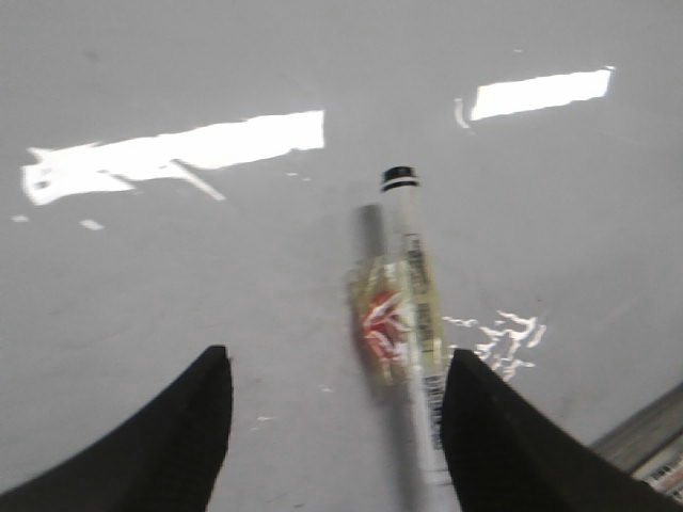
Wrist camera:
gripper to the marker at (404, 287): go left or go right?
(a) right
(b) left
(a) right
Looking down the gripper's axis, how far ahead of the tips is the marker at (404, 287)?
(a) 15.2 centimetres
(b) 7.2 centimetres
(b) 7.2 centimetres
